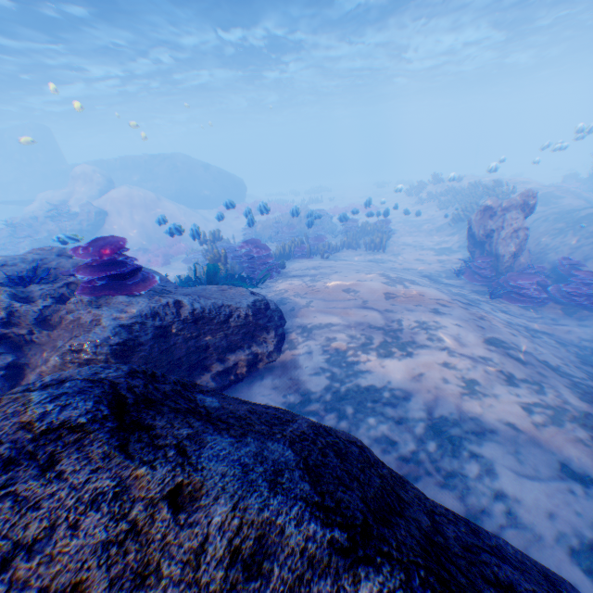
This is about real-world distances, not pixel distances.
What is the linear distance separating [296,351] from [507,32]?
3568 centimetres

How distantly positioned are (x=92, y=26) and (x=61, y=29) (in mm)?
1730

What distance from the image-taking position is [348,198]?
3366 centimetres

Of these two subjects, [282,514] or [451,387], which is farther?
[451,387]

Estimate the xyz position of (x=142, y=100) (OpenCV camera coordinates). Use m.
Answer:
(-17.87, -22.70, 34.34)

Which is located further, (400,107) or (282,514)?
(400,107)

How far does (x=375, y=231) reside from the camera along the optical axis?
1703 cm

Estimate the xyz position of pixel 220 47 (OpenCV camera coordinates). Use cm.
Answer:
(-565, -1838, 2191)

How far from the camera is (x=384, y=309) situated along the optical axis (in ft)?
19.7

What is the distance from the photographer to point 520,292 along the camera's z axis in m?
8.66

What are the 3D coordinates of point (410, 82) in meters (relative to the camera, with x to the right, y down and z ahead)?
(15.16, -28.64, 39.59)

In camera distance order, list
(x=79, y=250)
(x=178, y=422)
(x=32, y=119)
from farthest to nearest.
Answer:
(x=32, y=119) > (x=79, y=250) > (x=178, y=422)

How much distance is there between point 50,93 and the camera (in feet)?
92.3

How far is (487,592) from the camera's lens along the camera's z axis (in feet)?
3.83

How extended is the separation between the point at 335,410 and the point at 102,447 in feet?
10.2

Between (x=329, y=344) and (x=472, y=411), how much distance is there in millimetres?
2265

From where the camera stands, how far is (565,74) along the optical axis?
45938 mm

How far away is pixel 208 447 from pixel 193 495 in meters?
0.21

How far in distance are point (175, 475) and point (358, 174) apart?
83.4 meters

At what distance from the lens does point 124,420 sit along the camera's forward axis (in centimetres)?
128

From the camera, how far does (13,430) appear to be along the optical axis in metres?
1.04

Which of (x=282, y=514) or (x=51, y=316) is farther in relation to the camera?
(x=51, y=316)

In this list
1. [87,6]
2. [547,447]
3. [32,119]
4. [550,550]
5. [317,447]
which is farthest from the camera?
[32,119]
